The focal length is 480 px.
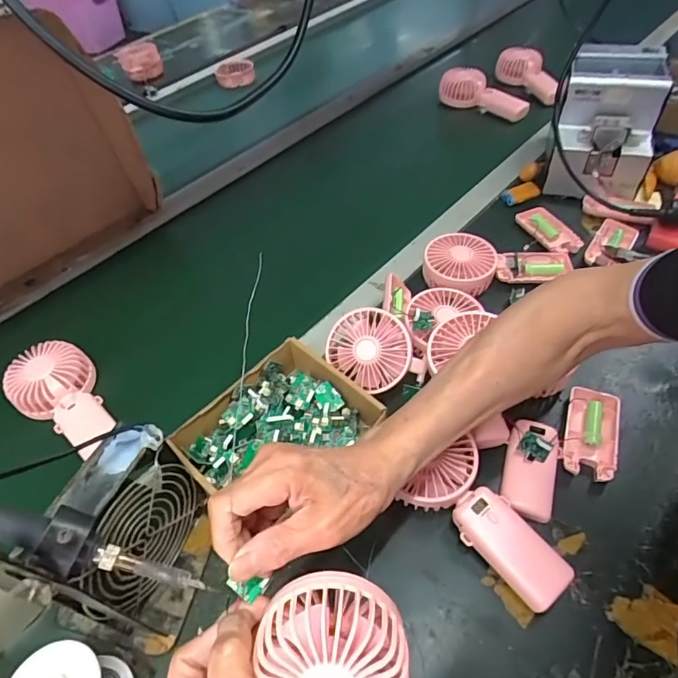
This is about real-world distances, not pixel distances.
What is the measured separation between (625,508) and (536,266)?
0.977 ft

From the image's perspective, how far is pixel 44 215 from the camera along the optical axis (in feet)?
2.27

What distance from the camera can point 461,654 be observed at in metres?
0.36

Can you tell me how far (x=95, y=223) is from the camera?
746 mm

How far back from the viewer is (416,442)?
1.087 ft

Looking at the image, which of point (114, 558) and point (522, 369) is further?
point (522, 369)

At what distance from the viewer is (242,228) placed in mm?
854

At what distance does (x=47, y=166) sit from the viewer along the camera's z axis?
65.8 cm

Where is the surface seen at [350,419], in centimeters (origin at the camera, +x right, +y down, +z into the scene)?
(1.1, 7.8, 46.5)

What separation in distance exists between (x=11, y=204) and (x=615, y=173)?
82.8cm

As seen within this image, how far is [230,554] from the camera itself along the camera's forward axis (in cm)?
27.6

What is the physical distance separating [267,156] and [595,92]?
515 millimetres

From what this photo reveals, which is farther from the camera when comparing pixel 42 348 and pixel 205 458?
pixel 42 348

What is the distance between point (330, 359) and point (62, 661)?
1.046 ft

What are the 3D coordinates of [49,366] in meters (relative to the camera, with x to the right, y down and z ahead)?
(-0.318, 0.030, 0.523)

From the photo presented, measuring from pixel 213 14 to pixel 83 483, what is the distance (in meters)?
1.35

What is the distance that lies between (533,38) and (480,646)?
137.2 cm

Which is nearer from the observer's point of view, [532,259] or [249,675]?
[249,675]

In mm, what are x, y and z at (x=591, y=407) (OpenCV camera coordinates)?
(251, 68, 473)

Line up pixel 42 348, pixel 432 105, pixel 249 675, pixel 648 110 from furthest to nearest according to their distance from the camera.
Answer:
pixel 432 105
pixel 648 110
pixel 42 348
pixel 249 675

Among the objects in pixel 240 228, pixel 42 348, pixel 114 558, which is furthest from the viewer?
pixel 240 228

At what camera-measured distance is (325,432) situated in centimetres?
45.4

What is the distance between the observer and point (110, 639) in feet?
1.24
